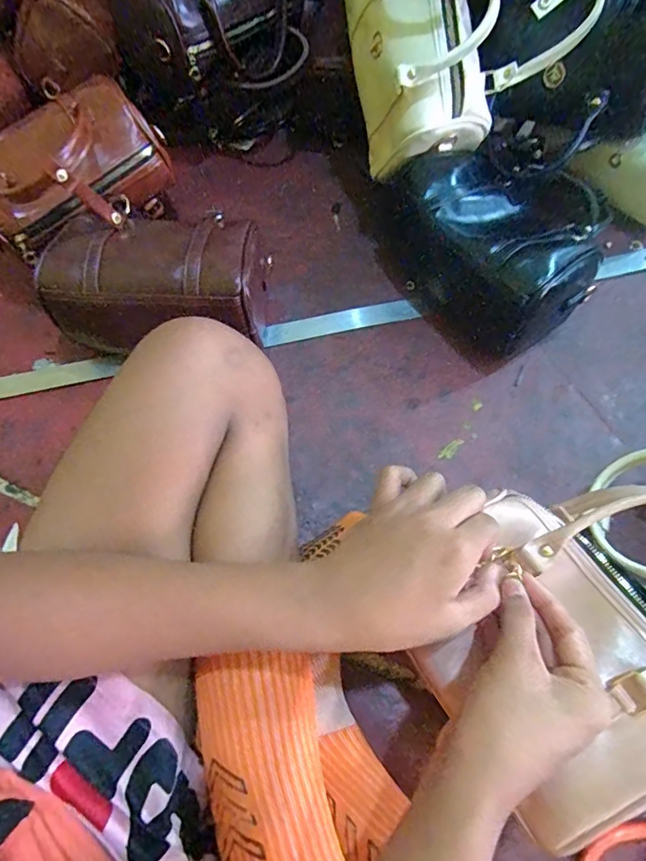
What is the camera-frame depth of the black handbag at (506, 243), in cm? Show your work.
Opposite edges: (387, 218), (607, 218)
True span across the view ≈ 25.7 cm
Apparent span = 607 - 387 = 220 px
Focal length ≈ 500 px
Depth = focal length × true span / apparent span = 500 × 25.7 / 220 = 58.4 cm
